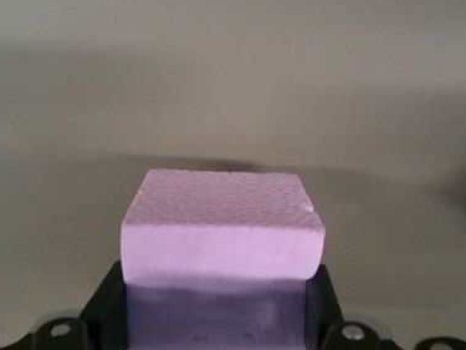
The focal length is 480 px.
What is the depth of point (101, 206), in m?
0.238
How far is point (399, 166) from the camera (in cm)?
23.4
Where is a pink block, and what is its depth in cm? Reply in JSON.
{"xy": [223, 248], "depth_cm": 14.0}
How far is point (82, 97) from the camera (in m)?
0.223
